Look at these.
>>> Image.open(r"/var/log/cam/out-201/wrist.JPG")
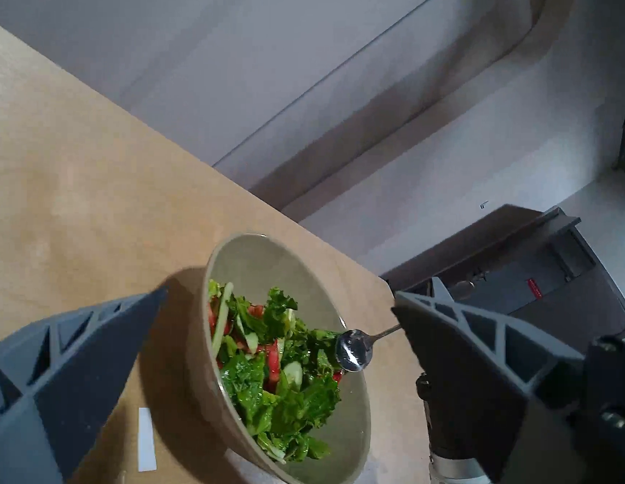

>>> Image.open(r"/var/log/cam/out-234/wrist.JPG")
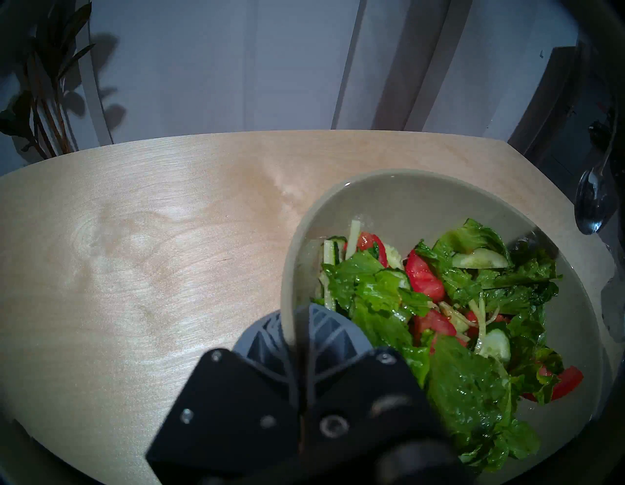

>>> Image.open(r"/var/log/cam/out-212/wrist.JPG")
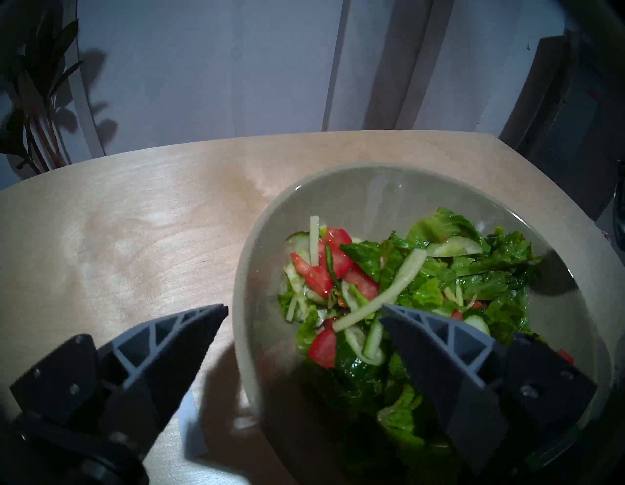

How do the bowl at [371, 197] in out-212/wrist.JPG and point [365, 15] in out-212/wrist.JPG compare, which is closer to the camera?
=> the bowl at [371, 197] in out-212/wrist.JPG
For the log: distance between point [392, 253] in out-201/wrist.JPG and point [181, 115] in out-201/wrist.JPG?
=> 8.0 ft
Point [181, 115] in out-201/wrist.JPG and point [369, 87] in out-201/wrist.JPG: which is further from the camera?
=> point [369, 87] in out-201/wrist.JPG
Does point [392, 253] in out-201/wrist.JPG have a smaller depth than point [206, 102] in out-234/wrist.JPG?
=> no
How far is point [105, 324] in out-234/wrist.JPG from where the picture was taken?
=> 0.5 ft
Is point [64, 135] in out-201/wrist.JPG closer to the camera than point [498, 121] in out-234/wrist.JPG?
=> yes
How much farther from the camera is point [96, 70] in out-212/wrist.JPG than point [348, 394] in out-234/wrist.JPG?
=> 2.7 ft
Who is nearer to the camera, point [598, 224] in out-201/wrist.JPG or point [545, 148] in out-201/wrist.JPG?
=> point [545, 148] in out-201/wrist.JPG
